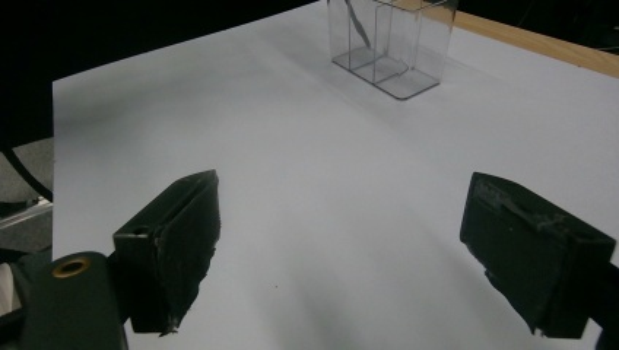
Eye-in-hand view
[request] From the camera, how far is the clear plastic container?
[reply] 0.284 meters
